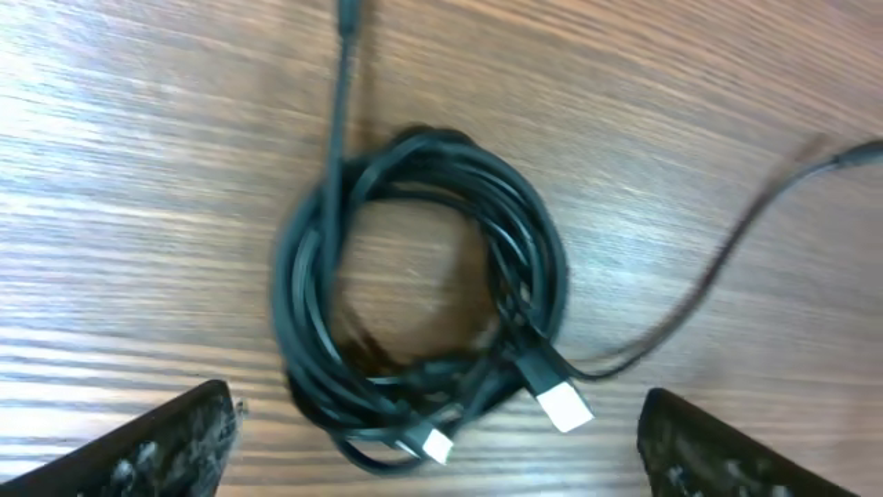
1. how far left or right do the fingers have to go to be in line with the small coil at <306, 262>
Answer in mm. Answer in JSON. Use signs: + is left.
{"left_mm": 39}
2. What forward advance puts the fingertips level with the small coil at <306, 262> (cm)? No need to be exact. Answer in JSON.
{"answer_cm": 5}
